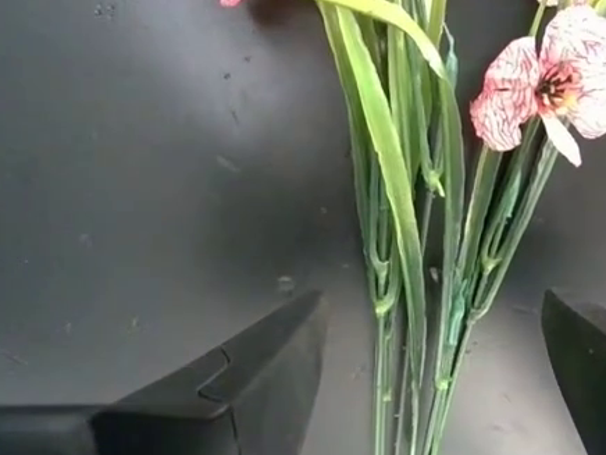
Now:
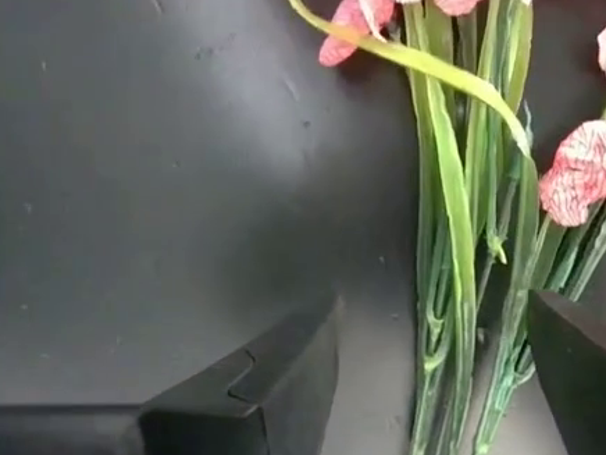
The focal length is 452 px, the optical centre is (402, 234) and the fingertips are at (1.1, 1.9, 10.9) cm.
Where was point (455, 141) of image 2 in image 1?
[377, 76]
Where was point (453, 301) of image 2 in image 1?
[395, 243]
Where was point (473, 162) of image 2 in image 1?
[397, 95]
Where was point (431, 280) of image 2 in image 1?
[371, 221]
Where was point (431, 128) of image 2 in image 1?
[348, 63]
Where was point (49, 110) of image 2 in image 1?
out of view
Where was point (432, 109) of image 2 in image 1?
[347, 41]
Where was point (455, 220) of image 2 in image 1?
[387, 159]
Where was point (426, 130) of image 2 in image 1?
[344, 65]
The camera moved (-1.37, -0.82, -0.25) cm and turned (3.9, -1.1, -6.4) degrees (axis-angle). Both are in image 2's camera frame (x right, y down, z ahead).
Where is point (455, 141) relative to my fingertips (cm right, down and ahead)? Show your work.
In image 1: (377, 76)
Lens distortion: small
Corrected for the turn = (377, 76) rotated by (-3.9, 1.1, 6.4) degrees = (402, 109)
Disparity in x = 402 − 455 = -53 px
Pixels from centre = 402 − 402 = 0 px
Depth = (focal length × move right − pixels from centre × move ahead) ÷ disparity = (452 × (-1.37) − 0 × (-0.25)) ÷ (-53) = (-619.24 − 0) ÷ (-53) = -619.24 ÷ (-53) = 11.7 cm
Right of the camera = (x − centre x) × depth ÷ focal length = (455 − 402) × 11.7 ÷ 452 = 1.4 cm
Down from the camera = (y − centre y) × depth ÷ focal length = (141 − 234) × 11.7 ÷ 452 = -2.4 cm
Offset = (right, down, depth) − fingertips = (1.4, -2.4, 11.7) − (1.1, 1.9, 10.9) = (0.3, -4.3, 0.8) cm
Would closing now pinch that exact spot? no
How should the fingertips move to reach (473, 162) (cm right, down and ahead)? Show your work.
In image 1: (397, 95)
Lens distortion: small
Corrected for the turn = (397, 95) rotated by (-3.9, 1.1, 6.4) degrees = (419, 129)
Disparity in x = 419 − 473 = -54 px
Pixels from centre = 419 − 402 = 17 px
Depth = (focal length × move right − pixels from centre × move ahead) ÷ disparity = (452 × (-1.37) − 17 × (-0.25)) ÷ (-54) = (-619.24 − (-4.25)) ÷ (-54) = -614.99 ÷ (-54) = 11.4 cm
Right of the camera = (x − centre x) × depth ÷ focal length = (473 − 402) × 11.4 ÷ 452 = 1.8 cm
Down from the camera = (y − centre y) × depth ÷ focal length = (162 − 234) × 11.4 ÷ 452 = -1.8 cm
Offset = (right, down, depth) − fingertips = (1.8, -1.8, 11.4) − (1.1, 1.9, 10.9) = (0.7, -3.7, 0.5) cm
Would closing now pinch that exact spot? no
